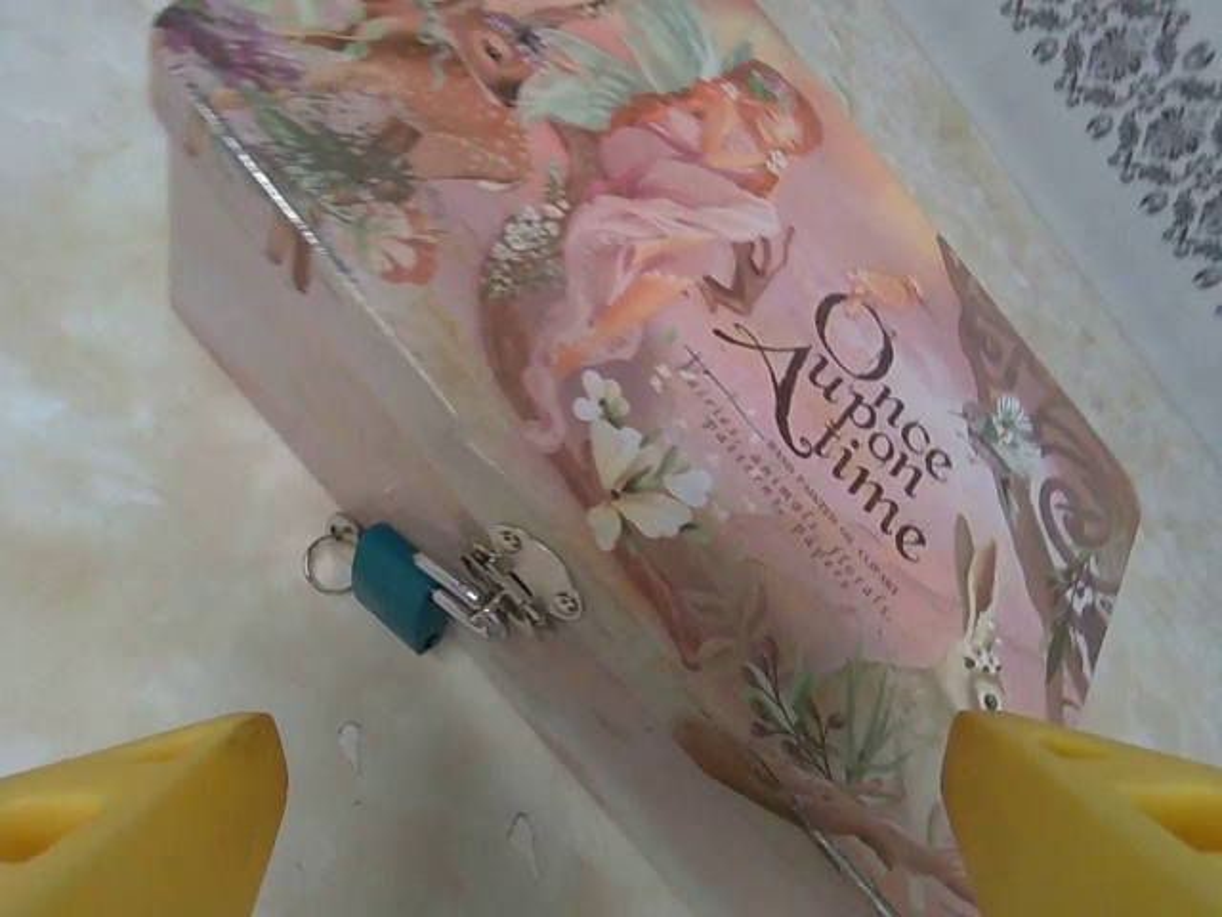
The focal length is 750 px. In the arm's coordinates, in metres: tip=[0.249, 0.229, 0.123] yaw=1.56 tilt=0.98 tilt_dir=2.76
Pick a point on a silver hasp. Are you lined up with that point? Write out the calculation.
Silver hasp: pixel (522, 579)
Where the gripper would land if it went straight down: (398, 783)
Error right in the picture ≈ 0.003 m
Error up in the picture ≈ 0.033 m
Picture right, in the arm's axes = (cos(yaw), sin(yaw)) = (cos(1.56), sin(1.56)) = (0.011, 1.000)
Picture up, in the arm's axes = (-sin(yaw), cos(yaw)) = (-1.000, 0.011)
Move = error right * picture right + error up * picture up = 0.003 * (0.011, 1.000) + 0.033 * (-1.000, 0.011) = (-0.033, 0.003) m
New position = tip + move = (0.249, 0.229) + (-0.033, 0.003) = (0.216, 0.232) m
Length of the move = sqrt((-0.033)^2 + 0.003^2) = 0.033 m
Lined up (within 0.02 m)? 0.033 >= 0.02, so no
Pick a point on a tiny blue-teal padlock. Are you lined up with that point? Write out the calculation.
Tiny blue-teal padlock: pixel (398, 589)
Where the gripper would land if it went straight down: (398, 783)
Error right in the picture ≈ -0.011 m
Error up in the picture ≈ 0.041 m
Picture right, in the arm's axes = (cos(yaw), sin(yaw)) = (cos(1.56), sin(1.56)) = (0.011, 1.000)
Picture up, in the arm's axes = (-sin(yaw), cos(yaw)) = (-1.000, 0.011)
Move = error right * picture right + error up * picture up = -0.011 * (0.011, 1.000) + 0.041 * (-1.000, 0.011) = (-0.041, -0.011) m
New position = tip + move = (0.249, 0.229) + (-0.041, -0.011) = (0.208, 0.218) m
Length of the move = sqrt((-0.041)^2 + (-0.011)^2) = 0.042 m
Lined up (within 0.02 m)? 0.042 >= 0.02, so no
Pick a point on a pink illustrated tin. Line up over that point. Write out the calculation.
Pink illustrated tin: pixel (726, 363)
Where the gripper would land if it went straight down: (398, 783)
Error right in the picture ≈ 0.045 m
Error up in the picture ≈ 0.085 m
Picture right, in the arm's axes = (cos(yaw), sin(yaw)) = (cos(1.56), sin(1.56)) = (0.011, 1.000)
Picture up, in the arm's axes = (-sin(yaw), cos(yaw)) = (-1.000, 0.011)
Move = error right * picture right + error up * picture up = 0.045 * (0.011, 1.000) + 0.085 * (-1.000, 0.011) = (-0.085, 0.046) m
New position = tip + move = (0.249, 0.229) + (-0.085, 0.046) = (0.164, 0.275) m
Length of the move = sqrt((-0.085)^2 + 0.046^2) = 0.097 m
Lined up before the move (within 0.02 m)? 0.097 >= 0.02, so no
